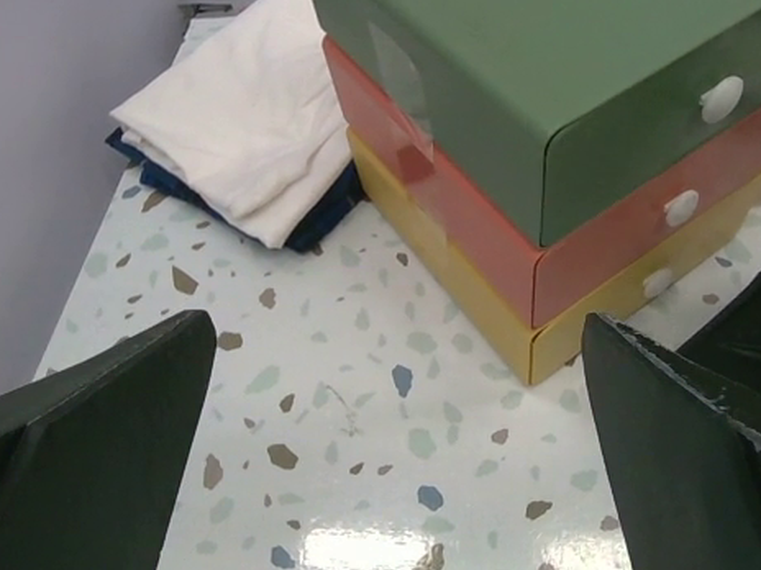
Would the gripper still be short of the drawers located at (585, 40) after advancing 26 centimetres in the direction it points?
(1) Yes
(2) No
(2)

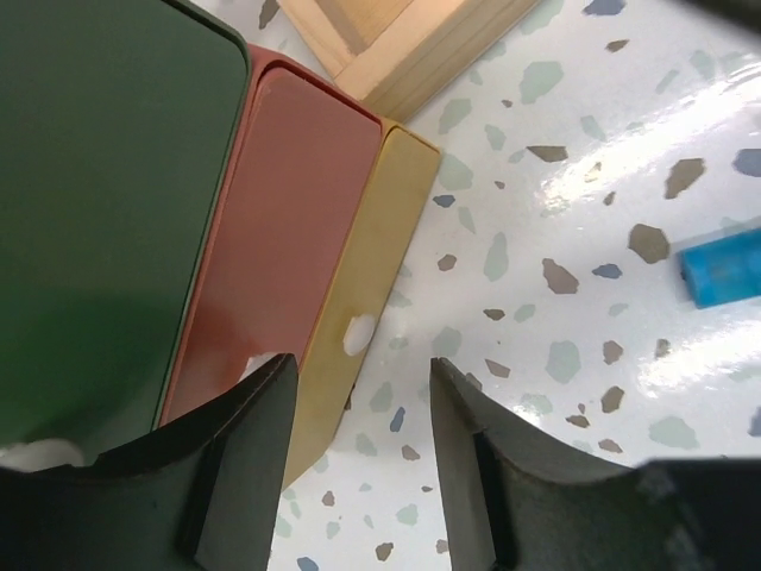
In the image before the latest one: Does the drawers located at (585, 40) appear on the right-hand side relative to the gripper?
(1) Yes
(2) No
(1)

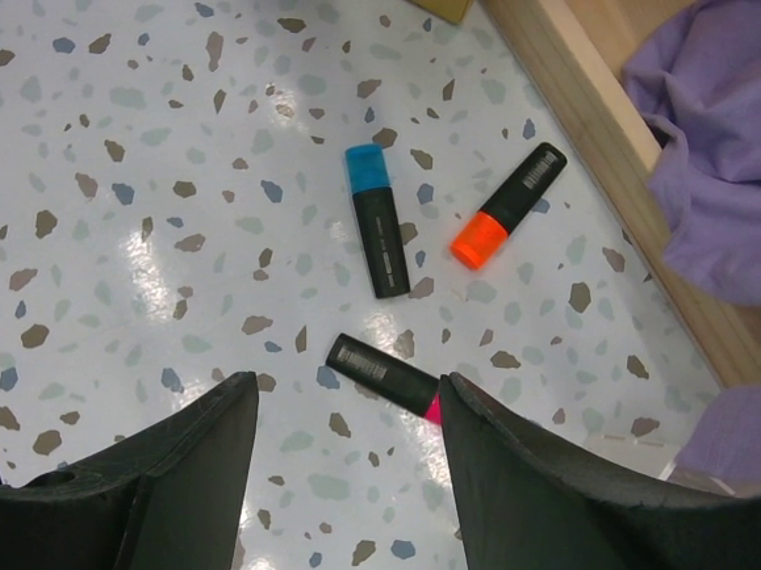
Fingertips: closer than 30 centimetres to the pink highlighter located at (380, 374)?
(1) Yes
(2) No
(1)

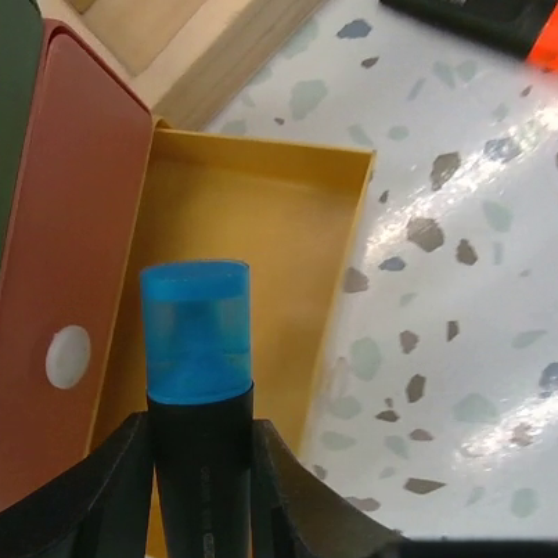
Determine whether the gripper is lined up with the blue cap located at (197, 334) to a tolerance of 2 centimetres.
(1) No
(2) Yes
(1)

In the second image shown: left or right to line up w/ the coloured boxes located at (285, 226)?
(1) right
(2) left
(2)

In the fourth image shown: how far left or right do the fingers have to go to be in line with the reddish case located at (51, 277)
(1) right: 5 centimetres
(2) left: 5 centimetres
(2)

